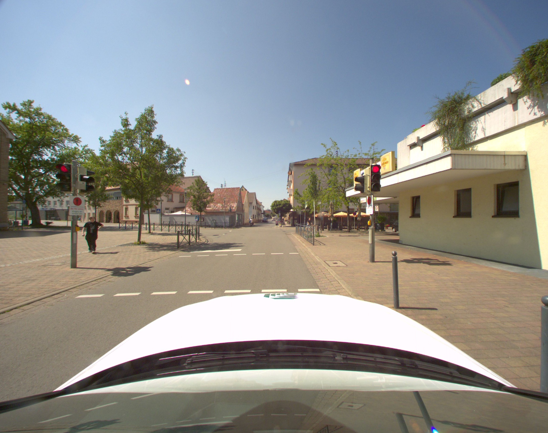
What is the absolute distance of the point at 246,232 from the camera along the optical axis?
2219 cm

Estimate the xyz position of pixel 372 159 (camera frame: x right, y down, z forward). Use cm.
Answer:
(302, -174, 653)

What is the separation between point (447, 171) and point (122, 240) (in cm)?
1815

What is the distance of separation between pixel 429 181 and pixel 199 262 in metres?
8.88

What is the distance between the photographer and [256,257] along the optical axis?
25.0 feet

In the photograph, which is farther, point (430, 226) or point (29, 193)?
point (29, 193)

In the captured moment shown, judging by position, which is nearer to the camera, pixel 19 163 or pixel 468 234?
pixel 468 234

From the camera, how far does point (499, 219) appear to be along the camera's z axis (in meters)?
6.17

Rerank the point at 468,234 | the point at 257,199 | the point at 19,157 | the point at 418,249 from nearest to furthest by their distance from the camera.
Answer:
the point at 468,234
the point at 418,249
the point at 19,157
the point at 257,199

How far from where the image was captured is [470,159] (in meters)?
5.56

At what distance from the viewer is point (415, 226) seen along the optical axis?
31.9ft

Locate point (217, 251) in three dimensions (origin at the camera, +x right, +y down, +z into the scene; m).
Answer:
(-2.82, 1.65, 9.62)

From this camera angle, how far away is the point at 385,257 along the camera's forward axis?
693cm

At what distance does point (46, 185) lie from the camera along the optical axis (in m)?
26.7

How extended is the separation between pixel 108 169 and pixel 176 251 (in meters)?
6.47

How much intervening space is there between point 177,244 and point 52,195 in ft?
94.9

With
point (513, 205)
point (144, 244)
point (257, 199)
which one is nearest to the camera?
point (513, 205)

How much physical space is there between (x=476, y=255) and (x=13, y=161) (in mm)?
43722

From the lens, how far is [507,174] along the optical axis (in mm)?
5987

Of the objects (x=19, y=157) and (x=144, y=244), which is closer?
(x=144, y=244)

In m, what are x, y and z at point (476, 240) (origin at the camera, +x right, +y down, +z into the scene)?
(6.68, 0.83, 6.90)

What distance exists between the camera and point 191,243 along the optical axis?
42.4 ft

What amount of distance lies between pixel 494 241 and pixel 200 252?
10611 mm
